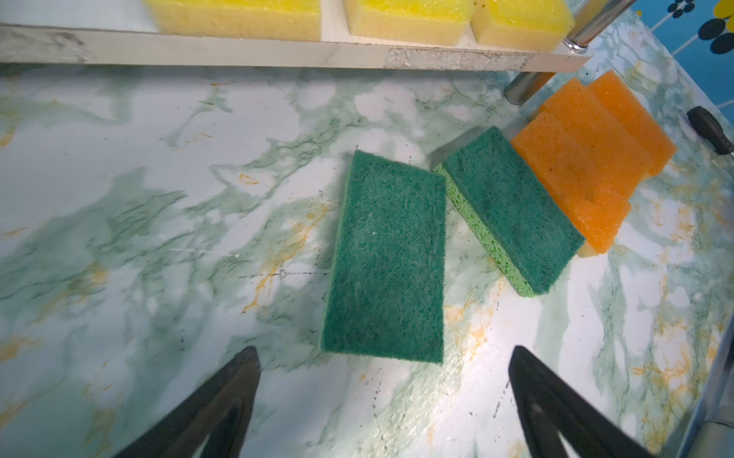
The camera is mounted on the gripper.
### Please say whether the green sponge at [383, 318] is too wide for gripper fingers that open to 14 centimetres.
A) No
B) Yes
A)

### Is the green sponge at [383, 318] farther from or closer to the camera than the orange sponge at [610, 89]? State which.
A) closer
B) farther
A)

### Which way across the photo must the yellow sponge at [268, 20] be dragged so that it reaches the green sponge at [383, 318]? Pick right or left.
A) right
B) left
A)

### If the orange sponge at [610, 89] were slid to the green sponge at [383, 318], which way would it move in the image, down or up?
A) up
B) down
B)

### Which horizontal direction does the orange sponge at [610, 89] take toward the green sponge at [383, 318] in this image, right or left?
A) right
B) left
B)

